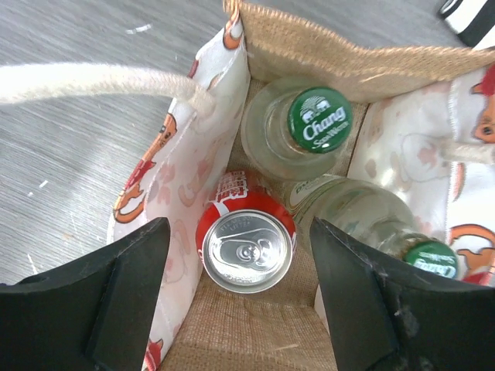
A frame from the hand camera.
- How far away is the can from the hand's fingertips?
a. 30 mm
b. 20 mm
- a
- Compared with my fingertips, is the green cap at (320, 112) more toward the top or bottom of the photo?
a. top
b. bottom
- a
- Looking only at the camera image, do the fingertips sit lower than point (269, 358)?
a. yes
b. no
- b
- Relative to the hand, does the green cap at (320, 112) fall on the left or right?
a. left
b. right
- b
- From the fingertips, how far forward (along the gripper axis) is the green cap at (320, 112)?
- 18 mm
